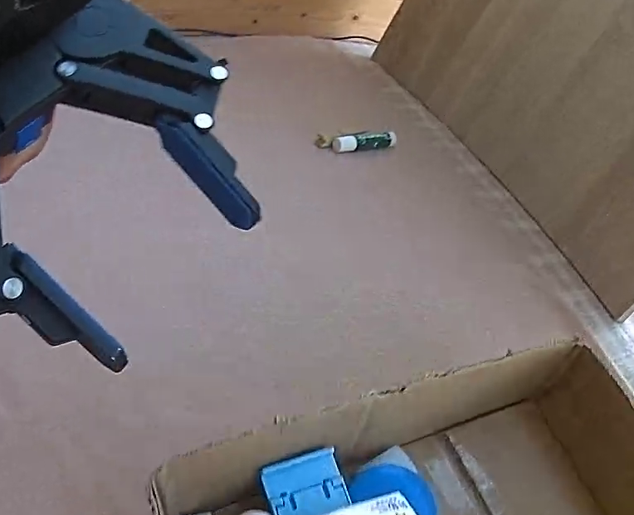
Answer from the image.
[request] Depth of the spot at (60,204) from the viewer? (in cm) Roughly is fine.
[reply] 38 cm
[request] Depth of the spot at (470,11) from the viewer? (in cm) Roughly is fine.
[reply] 59 cm
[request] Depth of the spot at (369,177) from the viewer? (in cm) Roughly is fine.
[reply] 48 cm
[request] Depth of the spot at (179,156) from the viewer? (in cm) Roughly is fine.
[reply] 20 cm
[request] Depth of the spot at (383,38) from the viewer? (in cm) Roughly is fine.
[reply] 74 cm
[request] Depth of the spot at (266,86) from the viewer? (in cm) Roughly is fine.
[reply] 60 cm
